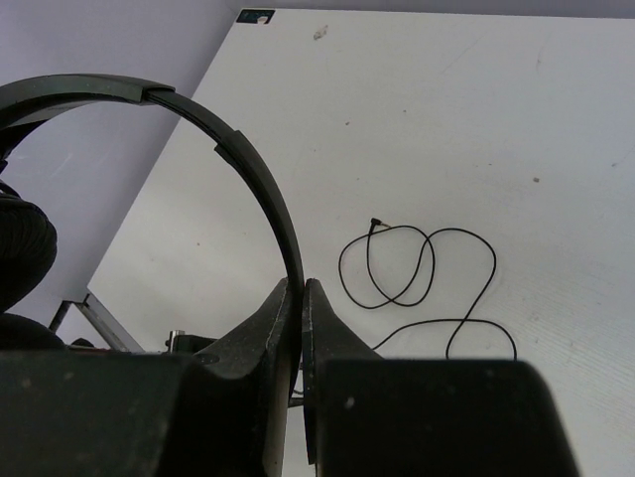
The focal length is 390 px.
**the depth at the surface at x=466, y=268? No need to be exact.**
45 centimeters

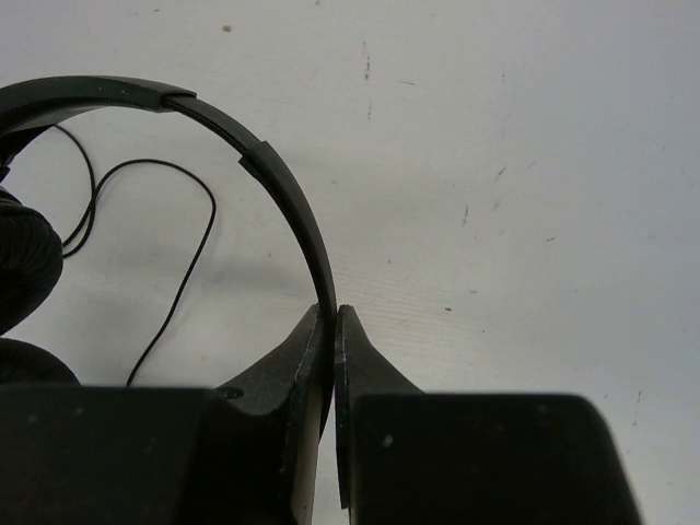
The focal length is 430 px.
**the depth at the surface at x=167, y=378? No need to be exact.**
27 centimeters

